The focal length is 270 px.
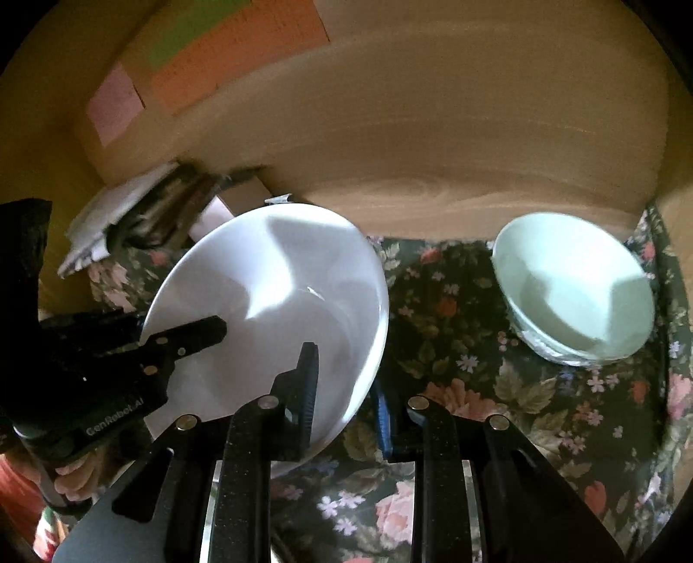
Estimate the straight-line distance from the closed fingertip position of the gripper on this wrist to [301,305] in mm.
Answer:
50

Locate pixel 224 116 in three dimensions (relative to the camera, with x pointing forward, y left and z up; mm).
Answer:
(213, 116, 174)

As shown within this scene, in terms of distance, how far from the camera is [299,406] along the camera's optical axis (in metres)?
0.08

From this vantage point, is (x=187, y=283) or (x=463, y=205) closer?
(x=187, y=283)

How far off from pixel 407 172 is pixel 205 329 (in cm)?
20.7

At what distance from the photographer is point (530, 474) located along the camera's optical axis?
1.72 inches

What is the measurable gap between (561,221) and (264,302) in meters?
0.25

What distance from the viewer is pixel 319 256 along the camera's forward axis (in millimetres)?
149

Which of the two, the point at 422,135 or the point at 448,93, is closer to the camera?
the point at 448,93

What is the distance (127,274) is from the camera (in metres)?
0.24

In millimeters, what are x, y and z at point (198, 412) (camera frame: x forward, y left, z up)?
(128, 82, -73)

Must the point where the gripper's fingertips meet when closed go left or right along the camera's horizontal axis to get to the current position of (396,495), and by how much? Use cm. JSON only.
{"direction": "right", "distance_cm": 3.3}

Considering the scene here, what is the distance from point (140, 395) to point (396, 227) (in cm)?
25.6

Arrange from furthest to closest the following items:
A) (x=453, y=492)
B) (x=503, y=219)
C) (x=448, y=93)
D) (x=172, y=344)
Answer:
(x=503, y=219)
(x=448, y=93)
(x=172, y=344)
(x=453, y=492)

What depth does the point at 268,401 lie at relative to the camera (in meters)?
0.08

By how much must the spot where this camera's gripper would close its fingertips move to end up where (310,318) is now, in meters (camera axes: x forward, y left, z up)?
(0.028, 0.018, 0.018)

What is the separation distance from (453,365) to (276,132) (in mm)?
251

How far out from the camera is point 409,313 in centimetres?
21.1

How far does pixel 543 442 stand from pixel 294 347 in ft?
0.57

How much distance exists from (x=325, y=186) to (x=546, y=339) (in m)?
0.23

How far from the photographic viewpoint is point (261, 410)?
7.1cm

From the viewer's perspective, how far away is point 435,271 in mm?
235

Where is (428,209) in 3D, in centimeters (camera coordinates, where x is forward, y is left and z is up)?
(24.2, -8.7, 7.5)

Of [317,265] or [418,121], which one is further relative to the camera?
[418,121]

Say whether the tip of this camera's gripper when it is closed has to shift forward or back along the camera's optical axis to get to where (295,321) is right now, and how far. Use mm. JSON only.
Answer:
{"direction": "forward", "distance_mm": 31}

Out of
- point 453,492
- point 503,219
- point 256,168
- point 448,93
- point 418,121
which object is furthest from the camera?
point 256,168

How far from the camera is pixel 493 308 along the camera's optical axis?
0.19 m
